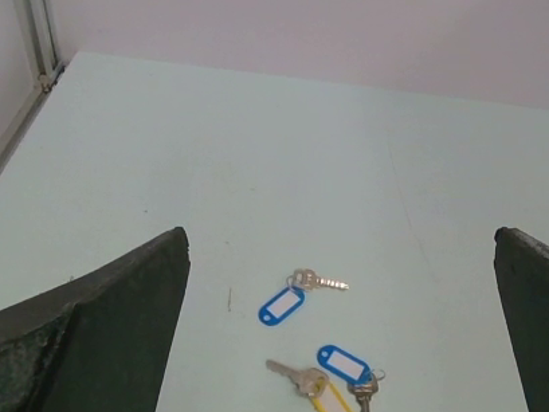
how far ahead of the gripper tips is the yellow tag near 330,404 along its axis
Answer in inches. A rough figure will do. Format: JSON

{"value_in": 2}

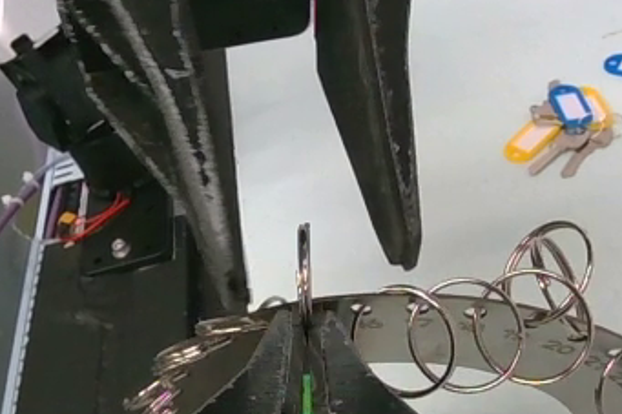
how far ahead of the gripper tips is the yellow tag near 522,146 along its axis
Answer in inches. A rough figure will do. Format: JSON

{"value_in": 11}

